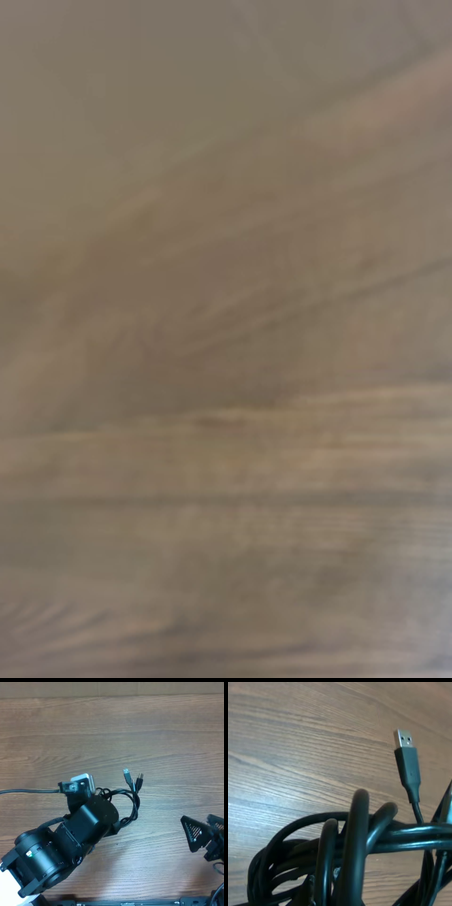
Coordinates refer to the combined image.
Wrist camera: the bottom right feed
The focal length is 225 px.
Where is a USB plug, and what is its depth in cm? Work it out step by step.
Location: (406, 748)
Edge pixels: (397, 768), (418, 763)
Size in the image = sqrt((418 - 397)^2 + (768 - 763)^2) = 22 px
True size: about 1.3 cm
Depth = focal length * true size / size in the image = 225 * 1.3 / 22 = 13.3 cm
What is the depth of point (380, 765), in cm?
48.8
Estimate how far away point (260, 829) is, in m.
0.356
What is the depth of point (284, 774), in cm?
38.9
